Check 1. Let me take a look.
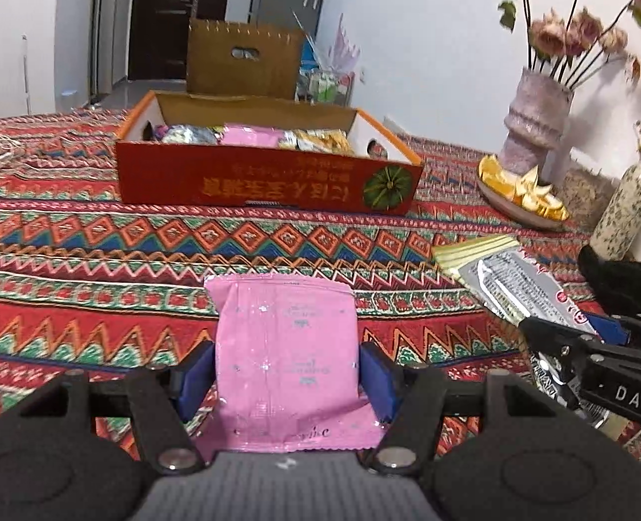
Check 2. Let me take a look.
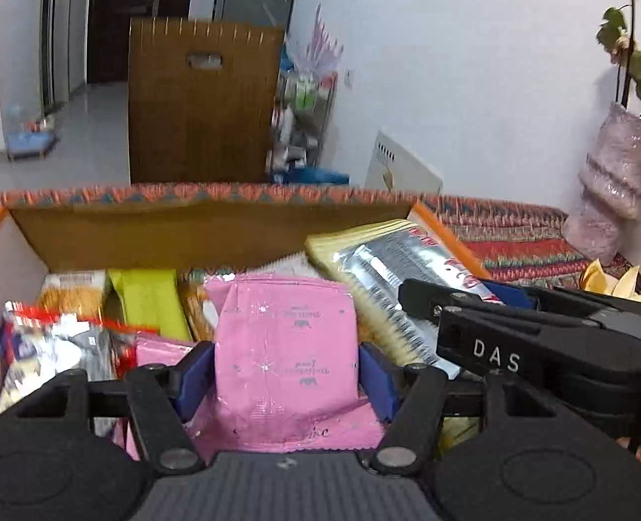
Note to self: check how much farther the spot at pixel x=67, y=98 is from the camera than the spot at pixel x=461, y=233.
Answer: 2.453 meters
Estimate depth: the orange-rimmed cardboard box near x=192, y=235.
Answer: 0.255 meters
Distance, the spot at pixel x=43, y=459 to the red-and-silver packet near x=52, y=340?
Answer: 0.131 meters
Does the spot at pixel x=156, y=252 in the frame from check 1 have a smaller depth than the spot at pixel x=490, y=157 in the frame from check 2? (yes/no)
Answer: Yes
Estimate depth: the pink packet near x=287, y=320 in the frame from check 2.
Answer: 0.149 meters
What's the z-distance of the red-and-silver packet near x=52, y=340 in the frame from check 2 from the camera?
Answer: 0.146 meters
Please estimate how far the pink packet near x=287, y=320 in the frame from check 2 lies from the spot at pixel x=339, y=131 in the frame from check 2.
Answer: 1.669 meters
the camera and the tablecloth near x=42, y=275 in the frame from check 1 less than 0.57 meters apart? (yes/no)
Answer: Yes
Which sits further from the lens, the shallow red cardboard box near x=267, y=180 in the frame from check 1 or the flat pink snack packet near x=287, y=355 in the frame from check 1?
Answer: The shallow red cardboard box
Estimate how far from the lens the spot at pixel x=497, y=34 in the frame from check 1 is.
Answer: 0.875 meters
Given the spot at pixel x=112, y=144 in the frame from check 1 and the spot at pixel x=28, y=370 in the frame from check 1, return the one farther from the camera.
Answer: The spot at pixel x=112, y=144 in the frame from check 1
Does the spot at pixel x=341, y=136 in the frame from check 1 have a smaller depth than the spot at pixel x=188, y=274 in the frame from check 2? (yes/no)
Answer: No
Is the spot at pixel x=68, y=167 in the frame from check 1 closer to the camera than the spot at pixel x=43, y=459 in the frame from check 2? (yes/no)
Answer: No
